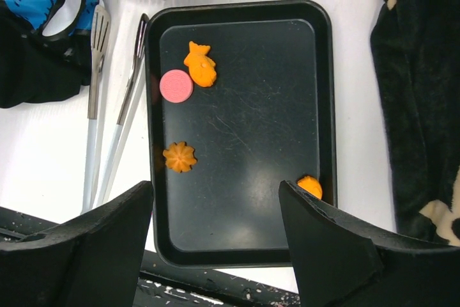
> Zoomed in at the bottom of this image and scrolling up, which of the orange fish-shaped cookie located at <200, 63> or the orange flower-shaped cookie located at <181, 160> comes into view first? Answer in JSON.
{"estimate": "the orange flower-shaped cookie"}
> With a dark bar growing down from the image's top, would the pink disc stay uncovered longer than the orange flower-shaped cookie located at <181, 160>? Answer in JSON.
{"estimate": "no"}
